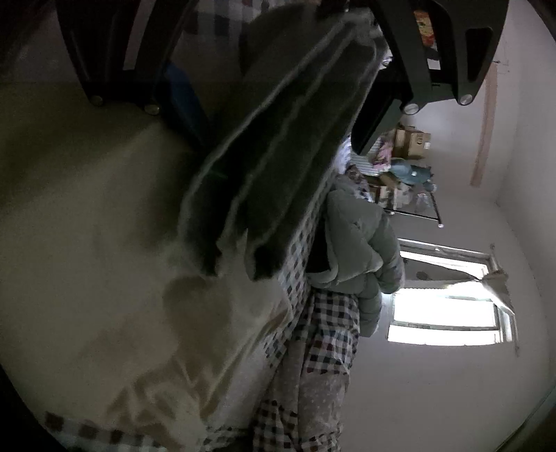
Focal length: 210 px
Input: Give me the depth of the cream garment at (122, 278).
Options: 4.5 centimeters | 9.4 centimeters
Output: 9.4 centimeters
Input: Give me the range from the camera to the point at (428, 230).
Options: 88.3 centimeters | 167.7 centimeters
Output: 167.7 centimeters
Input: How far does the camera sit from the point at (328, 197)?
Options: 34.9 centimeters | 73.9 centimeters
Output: 73.9 centimeters
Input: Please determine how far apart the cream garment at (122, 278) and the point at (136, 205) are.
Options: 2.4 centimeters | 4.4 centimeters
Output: 4.4 centimeters
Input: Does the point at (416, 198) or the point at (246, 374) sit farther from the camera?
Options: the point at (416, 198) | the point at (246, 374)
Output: the point at (416, 198)
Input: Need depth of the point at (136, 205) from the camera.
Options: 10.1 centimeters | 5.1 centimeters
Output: 10.1 centimeters
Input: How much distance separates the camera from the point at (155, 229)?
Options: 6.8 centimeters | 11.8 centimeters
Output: 11.8 centimeters
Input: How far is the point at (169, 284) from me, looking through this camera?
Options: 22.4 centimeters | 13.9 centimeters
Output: 13.9 centimeters
